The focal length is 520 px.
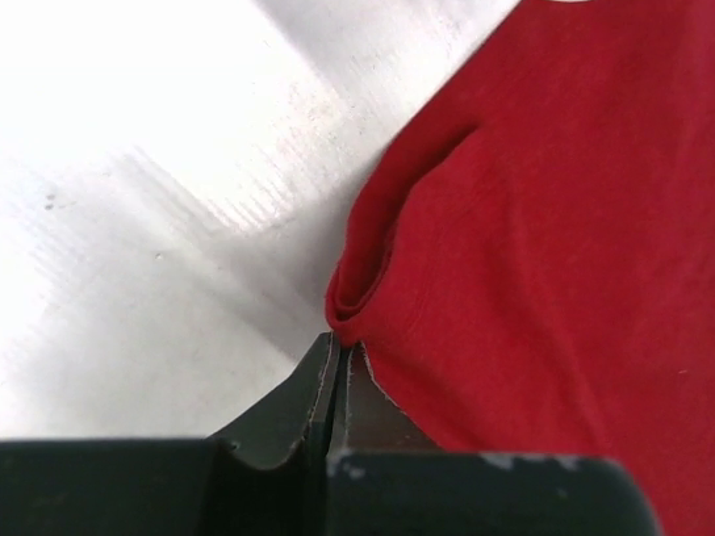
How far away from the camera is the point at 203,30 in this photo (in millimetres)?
180

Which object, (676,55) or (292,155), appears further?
(676,55)

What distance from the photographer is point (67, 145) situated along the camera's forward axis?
170mm

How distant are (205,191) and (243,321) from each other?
2.05 inches

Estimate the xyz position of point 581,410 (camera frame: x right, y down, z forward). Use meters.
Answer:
(0.113, 0.072, 0.255)

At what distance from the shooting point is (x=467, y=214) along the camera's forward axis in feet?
0.74

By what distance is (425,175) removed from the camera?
215 millimetres

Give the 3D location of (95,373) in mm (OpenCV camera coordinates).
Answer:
(-95, 38, 185)

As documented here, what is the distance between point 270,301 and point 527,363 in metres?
0.13

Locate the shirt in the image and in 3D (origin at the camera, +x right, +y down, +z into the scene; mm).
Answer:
[571, 233], at (101, -16, 244)

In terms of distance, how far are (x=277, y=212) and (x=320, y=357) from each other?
9.3 centimetres

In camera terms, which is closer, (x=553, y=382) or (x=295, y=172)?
(x=295, y=172)

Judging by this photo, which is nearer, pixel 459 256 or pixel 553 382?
pixel 459 256

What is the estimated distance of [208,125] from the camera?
0.19 m

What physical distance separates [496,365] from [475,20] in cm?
15.1

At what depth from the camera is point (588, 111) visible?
0.783 ft

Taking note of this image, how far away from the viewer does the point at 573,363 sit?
25.2 centimetres

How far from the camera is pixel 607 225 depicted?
0.816 feet
